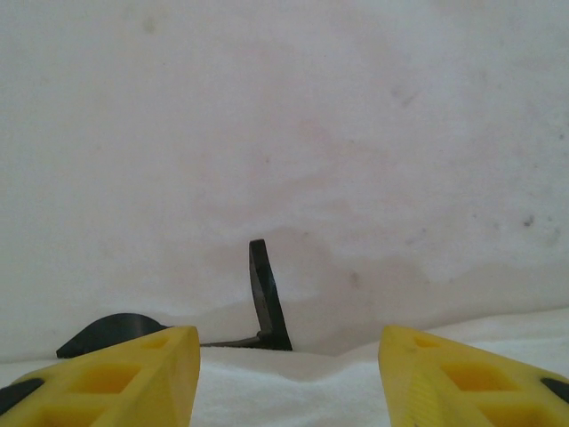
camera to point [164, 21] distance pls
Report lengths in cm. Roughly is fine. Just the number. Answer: 15
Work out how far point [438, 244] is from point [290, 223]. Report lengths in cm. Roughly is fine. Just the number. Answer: 6
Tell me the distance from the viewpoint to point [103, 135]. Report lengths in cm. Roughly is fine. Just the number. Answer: 15
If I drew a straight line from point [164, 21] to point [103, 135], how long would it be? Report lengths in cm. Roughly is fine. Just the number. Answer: 5
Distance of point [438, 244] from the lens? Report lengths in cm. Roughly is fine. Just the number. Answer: 14
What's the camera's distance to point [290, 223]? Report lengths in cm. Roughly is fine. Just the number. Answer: 14
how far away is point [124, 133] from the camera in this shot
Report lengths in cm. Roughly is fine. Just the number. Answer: 15
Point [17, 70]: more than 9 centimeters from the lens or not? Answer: yes
